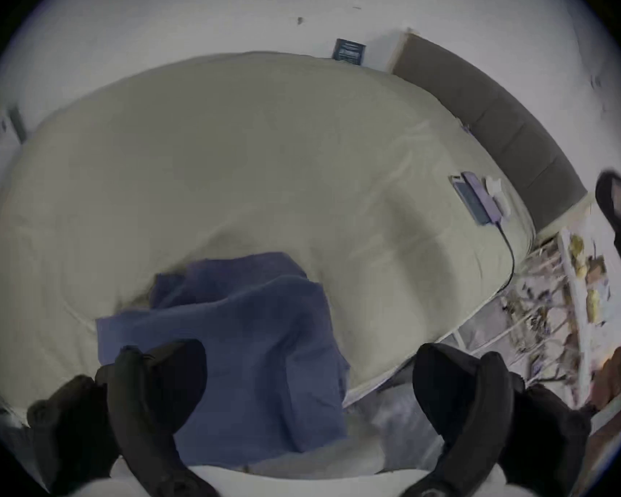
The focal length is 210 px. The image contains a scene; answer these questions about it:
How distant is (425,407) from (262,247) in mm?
194

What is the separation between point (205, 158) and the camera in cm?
24.5

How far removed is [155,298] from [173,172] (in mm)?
165

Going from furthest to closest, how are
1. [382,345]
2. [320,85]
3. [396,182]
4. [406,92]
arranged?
[406,92] > [320,85] > [396,182] > [382,345]

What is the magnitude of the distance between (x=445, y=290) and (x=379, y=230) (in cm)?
14.0

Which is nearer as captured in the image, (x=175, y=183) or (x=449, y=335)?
(x=175, y=183)

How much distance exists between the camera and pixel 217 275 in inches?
7.24

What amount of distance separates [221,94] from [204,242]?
1.185 feet

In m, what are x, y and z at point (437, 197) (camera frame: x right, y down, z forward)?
(0.255, -0.104, 0.355)

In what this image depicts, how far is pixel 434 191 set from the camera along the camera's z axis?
1.179 ft

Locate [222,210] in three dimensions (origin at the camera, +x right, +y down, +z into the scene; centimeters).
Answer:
(-10.0, -4.4, 21.9)

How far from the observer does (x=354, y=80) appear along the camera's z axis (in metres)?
0.55

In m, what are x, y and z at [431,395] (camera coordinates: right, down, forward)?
(0.050, 0.061, 0.062)

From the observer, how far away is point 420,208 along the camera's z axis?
320 millimetres

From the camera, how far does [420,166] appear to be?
1.255 feet

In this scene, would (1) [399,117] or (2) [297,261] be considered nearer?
(2) [297,261]

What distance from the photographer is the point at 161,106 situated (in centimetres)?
28.1

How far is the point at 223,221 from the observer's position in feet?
0.70

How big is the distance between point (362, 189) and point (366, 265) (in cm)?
12.2

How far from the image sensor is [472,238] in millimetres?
338

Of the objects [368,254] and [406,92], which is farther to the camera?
[406,92]

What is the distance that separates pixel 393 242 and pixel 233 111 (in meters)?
0.35

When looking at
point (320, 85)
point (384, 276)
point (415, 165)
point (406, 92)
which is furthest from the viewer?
point (406, 92)
